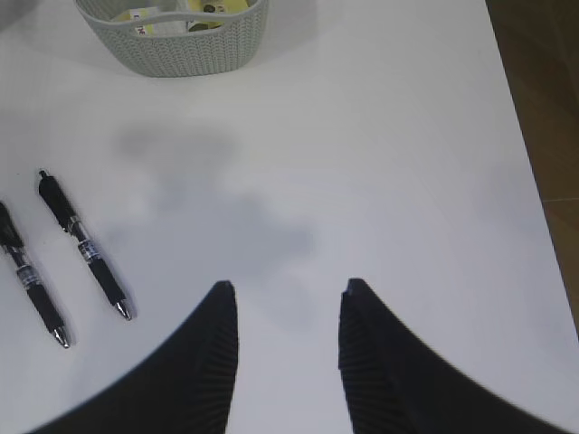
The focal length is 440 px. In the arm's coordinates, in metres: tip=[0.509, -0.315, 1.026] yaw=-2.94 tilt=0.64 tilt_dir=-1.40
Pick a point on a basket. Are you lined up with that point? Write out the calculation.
Basket: pixel (172, 46)
Going straight down, the gripper lands at: (273, 295)
Offset right in the picture ≈ -0.080 m
Offset up in the picture ≈ 0.192 m
Picture right, in the arm's axes = (cos(yaw), sin(yaw)) = (cos(-2.94), sin(-2.94)) = (-0.980, -0.200)
Picture up, in the arm's axes = (-sin(yaw), cos(yaw)) = (0.200, -0.980)
Move = offset right * picture right + offset up * picture up = -0.080 * (-0.980, -0.200) + 0.192 * (0.200, -0.980) = (0.117, -0.172) m
Goal = tip + move = (0.509, -0.315) + (0.117, -0.172) = (0.626, -0.487) m
Length of the move = sqrt(0.117^2 + (-0.172)^2) = 0.208 m
Lined up (within 0.02 m)? 0.208 >= 0.02, so no
